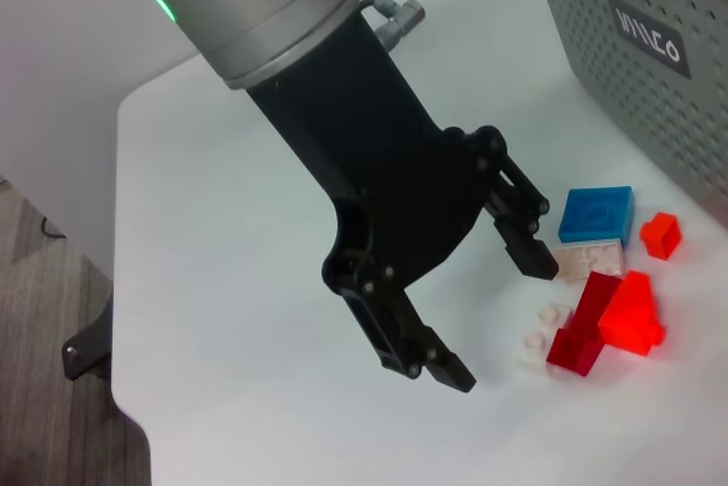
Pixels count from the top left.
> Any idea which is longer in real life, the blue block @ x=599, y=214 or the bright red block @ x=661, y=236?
The blue block.
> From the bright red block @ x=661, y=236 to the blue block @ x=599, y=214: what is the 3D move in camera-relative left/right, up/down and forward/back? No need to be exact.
0.02 m left, 0.01 m up and 0.03 m forward.
